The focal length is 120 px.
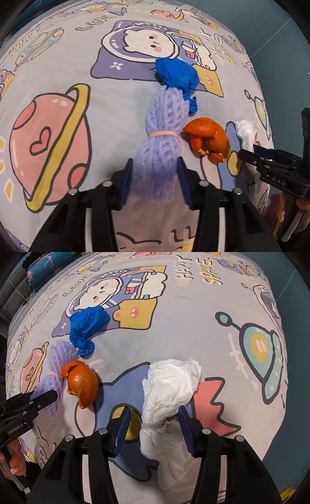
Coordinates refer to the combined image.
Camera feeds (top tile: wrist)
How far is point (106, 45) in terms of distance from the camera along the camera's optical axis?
0.168 m

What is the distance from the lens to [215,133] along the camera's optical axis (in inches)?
4.96

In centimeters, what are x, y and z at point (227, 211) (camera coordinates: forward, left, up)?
(5.8, -5.1, -5.6)

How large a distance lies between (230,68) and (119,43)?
29.5cm

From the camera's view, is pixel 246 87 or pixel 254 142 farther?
pixel 246 87

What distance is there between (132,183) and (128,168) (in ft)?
0.054

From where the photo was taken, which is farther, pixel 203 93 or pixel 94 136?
pixel 203 93

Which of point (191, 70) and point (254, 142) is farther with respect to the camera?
point (254, 142)

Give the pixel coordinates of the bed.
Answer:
[57, 58]

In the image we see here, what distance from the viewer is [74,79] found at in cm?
13.3

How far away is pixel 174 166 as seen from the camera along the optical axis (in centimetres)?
10.5

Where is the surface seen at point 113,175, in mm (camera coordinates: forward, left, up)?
(88, 34, -35)

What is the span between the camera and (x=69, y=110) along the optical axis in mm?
119

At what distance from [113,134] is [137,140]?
27mm

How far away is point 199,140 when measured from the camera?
0.439 ft

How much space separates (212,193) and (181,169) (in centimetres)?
3.9

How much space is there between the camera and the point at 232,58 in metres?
0.294

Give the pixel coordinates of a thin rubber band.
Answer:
[162, 133]

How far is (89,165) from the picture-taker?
0.354 ft
